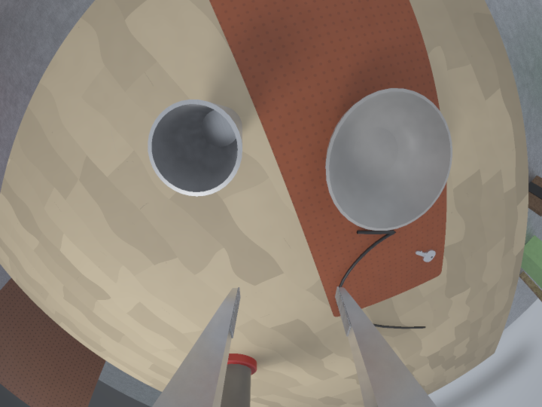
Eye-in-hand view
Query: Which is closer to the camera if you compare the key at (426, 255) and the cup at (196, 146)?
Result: the cup
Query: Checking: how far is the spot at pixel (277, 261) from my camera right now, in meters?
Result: approx. 0.320 meters
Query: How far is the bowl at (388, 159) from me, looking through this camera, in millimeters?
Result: approx. 255 millimeters
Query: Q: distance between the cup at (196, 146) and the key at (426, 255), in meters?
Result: approx. 0.364 meters
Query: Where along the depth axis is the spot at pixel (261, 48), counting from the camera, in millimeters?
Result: approx. 206 millimeters
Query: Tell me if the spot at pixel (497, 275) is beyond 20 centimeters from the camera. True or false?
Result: true
